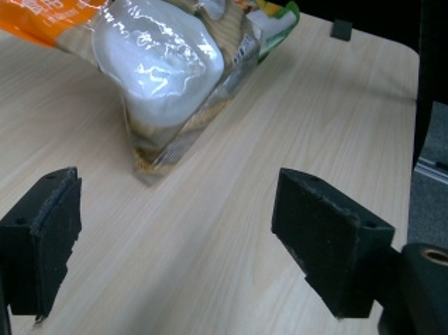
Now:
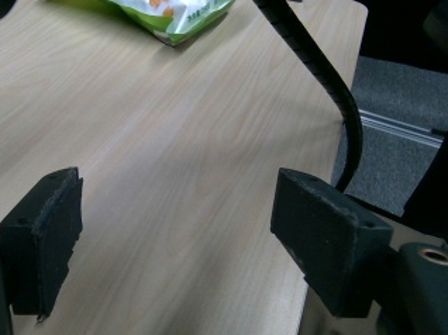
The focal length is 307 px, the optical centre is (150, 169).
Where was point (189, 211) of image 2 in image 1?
[245, 309]
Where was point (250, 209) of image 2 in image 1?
[314, 310]
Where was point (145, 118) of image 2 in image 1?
[189, 177]
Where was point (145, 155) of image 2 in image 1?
[191, 227]
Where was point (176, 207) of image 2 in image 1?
[230, 302]
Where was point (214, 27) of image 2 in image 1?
[259, 64]
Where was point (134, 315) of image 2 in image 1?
out of view
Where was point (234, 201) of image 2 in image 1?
[295, 299]
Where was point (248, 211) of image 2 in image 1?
[312, 314]
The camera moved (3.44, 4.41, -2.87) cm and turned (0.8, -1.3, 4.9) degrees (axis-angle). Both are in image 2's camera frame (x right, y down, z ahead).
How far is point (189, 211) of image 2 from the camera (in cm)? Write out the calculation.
In image 1: (245, 309)
Lens distortion: small
With the camera's turn undone = (245, 309) rotated by (-0.8, 1.3, -4.9) degrees = (265, 306)
Shift in y = 306 - 211 = 95 px
Pixels from centre = 306 - 169 = 137 px
Depth = (focal length · move down - pixels from centre · move ahead) / shift = (307 · 4.41 - 137 · (-2.87)) / 95 = (1353.87 - (-393.19)) / 95 = 1747.06 / 95 = 18.4 cm
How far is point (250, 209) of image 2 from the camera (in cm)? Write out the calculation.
In image 1: (314, 310)
Lens distortion: small
With the camera's turn undone = (314, 310) rotated by (-0.8, 1.3, -4.9) degrees = (336, 302)
Shift in y = 302 - 209 = 93 px
Pixels from centre = 302 - 169 = 133 px
Depth = (focal length · move down - pixels from centre · move ahead) / shift = (307 · 4.41 - 133 · (-2.87)) / 93 = (1353.87 - (-381.71)) / 93 = 1735.58 / 93 = 18.7 cm
